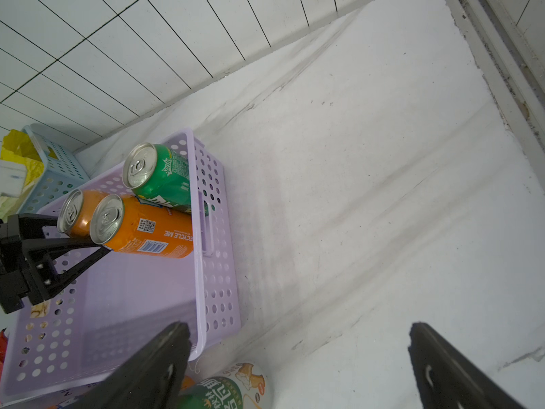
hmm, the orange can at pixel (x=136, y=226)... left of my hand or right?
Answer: From what I can see, left.
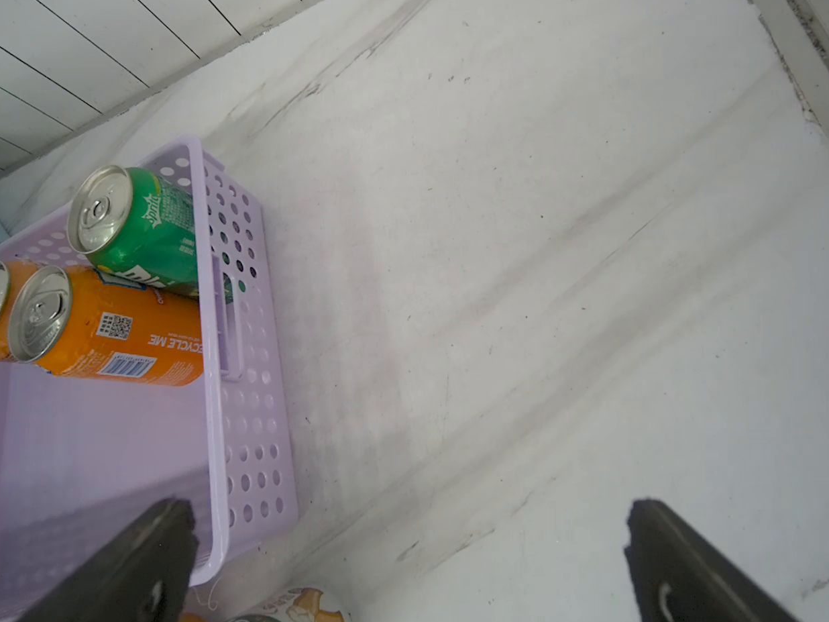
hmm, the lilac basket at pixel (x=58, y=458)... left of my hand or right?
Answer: From what I can see, left.
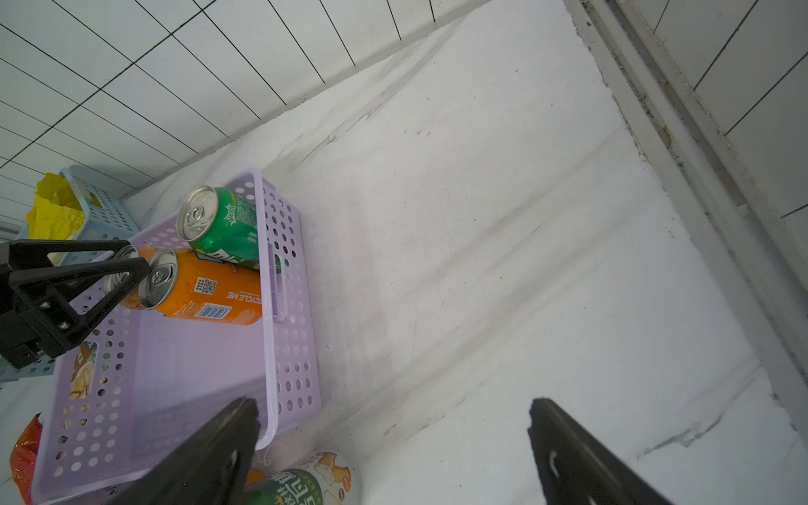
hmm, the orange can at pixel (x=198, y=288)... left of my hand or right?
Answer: From what I can see, left.
